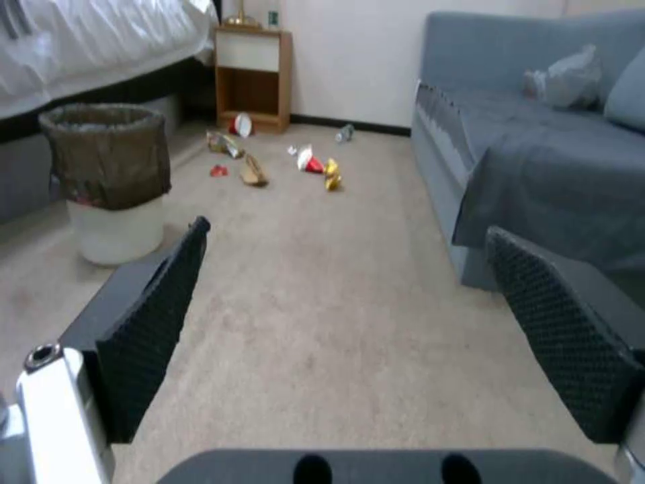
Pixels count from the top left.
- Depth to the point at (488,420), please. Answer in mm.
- About 515 mm
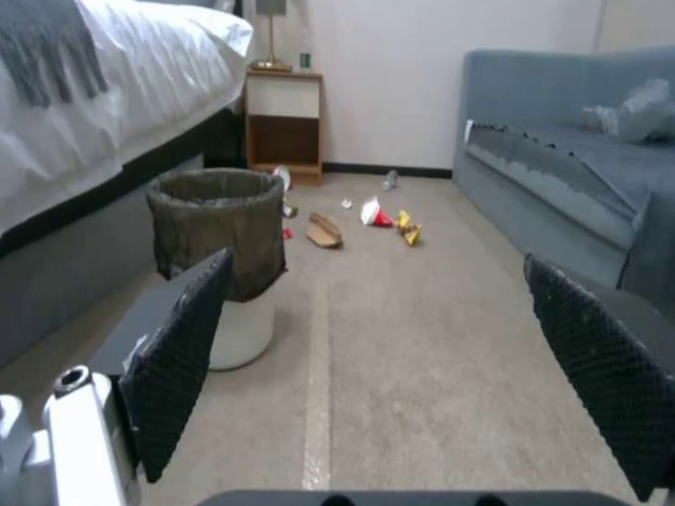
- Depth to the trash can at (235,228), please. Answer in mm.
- About 580 mm
